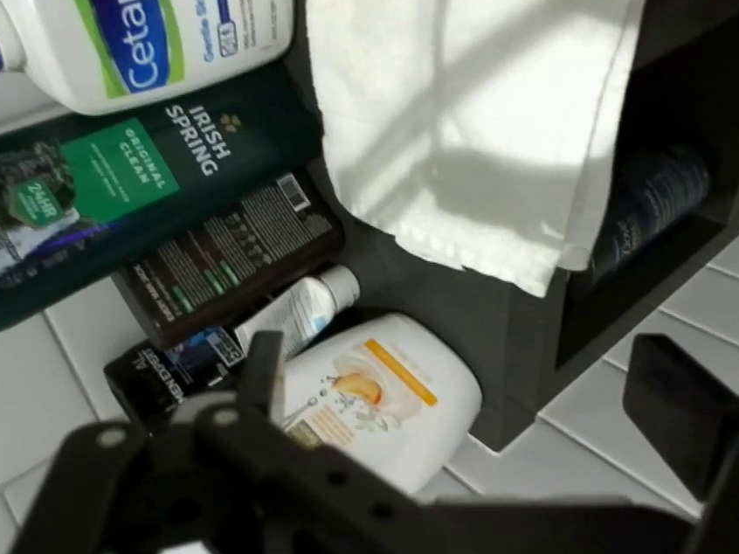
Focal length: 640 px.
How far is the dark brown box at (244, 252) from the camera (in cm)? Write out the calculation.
Actual span ≈ 13.4 cm
Opposite edges: (137, 320), (318, 206)
Apparent span = √((318 - 137)² + (320 - 206)²) = 214 px
Depth = focal length × actual span / apparent span = 640 × 13.4 / 214 = 40.1 cm
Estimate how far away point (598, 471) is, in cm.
39.1
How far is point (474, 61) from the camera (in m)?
0.267
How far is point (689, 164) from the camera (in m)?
0.486
